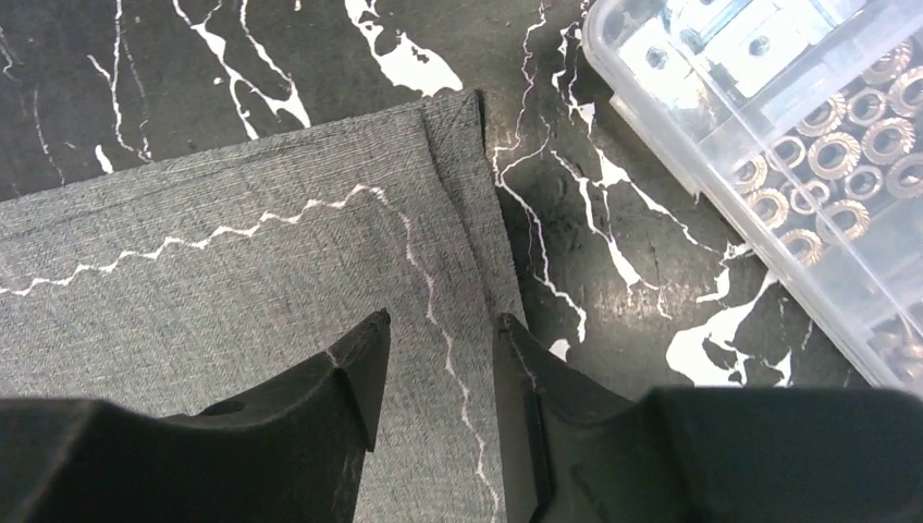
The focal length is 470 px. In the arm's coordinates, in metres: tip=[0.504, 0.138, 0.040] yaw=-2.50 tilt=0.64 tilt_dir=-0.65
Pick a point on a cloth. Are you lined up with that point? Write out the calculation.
Cloth: at (194, 266)
Spot straight below the gripper: (451, 299)
Gap right in the picture ≈ -0.103 m
Gap up in the picture ≈ 0.008 m
Picture right, in the arm's axes = (cos(yaw), sin(yaw)) = (cos(-2.50), sin(-2.50)) = (-0.801, -0.598)
Picture up, in the arm's axes = (-sin(yaw), cos(yaw)) = (0.598, -0.801)
Move = gap right · picture right + gap up · picture up = -0.103 · (-0.801, -0.598) + 0.008 · (0.598, -0.801) = (0.087, 0.055) m
Goal = tip + move = (0.504, 0.138) + (0.087, 0.055) = (0.591, 0.193) m
Length of the move = √(0.087² + 0.055²) = 0.103 m
Lined up (within 0.02 m)? 0.103 ≥ 0.02, so no
